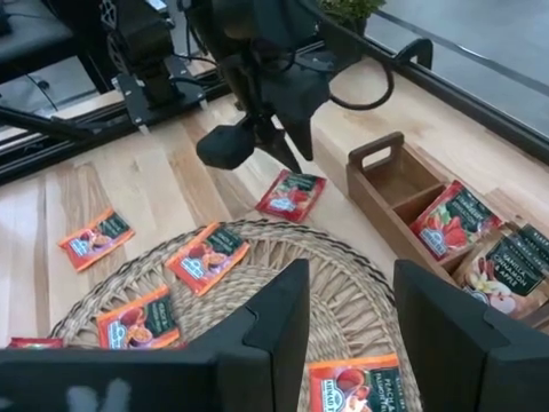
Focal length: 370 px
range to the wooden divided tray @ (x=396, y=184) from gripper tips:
349 millimeters
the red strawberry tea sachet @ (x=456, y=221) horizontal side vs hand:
Right
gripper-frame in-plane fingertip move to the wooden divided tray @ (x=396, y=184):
Right by 83 millimeters; down by 75 millimeters
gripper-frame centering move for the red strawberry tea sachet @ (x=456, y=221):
Right by 121 millimeters; down by 80 millimeters
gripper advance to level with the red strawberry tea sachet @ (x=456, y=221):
230 millimeters
